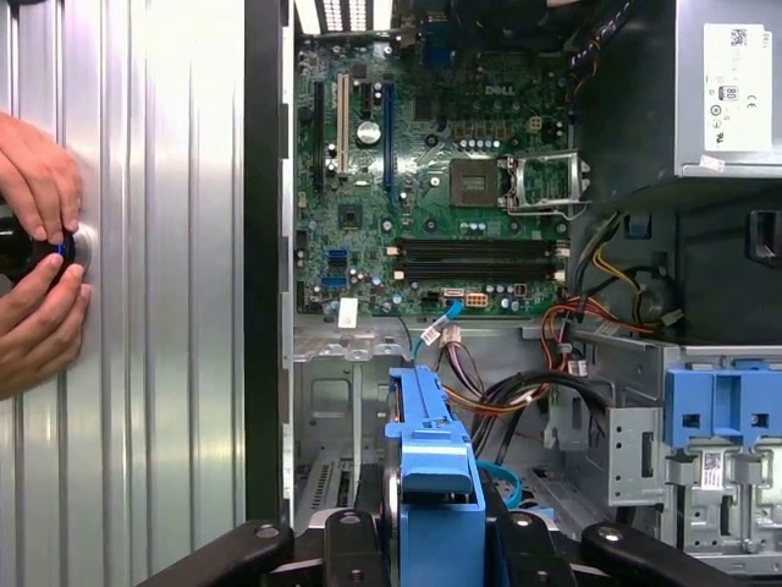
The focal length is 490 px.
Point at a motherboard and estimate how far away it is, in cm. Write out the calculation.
Pixel: (435, 159)
Endpoints: (433, 314), (437, 52)
Size in the image = sqrt((437 - 433)**2 + (314 - 52)**2) = 262 px
Physical size ~ 23.0 cm
Distance from the camera = focal length * physical size / size in the image = 490 * 23.0 / 262 = 43.0 cm
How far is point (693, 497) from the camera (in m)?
0.297
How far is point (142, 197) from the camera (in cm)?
43.5
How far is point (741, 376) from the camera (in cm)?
28.5
